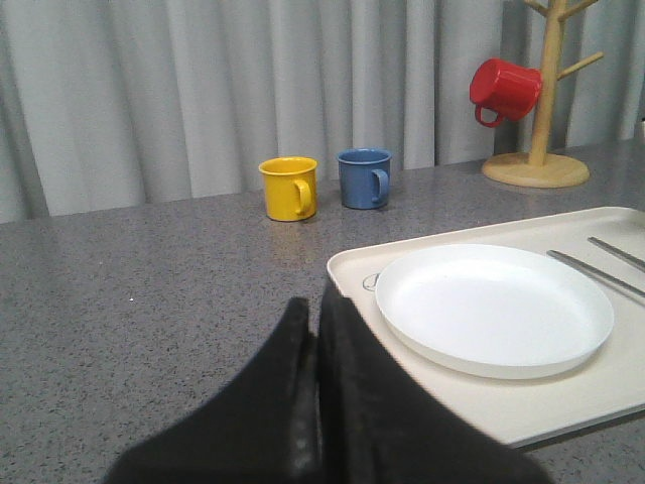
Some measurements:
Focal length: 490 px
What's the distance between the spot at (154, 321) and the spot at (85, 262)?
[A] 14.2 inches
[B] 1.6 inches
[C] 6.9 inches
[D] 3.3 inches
C
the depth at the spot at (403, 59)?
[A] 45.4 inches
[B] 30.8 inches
B
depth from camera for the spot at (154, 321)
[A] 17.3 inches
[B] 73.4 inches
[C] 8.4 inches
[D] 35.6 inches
A
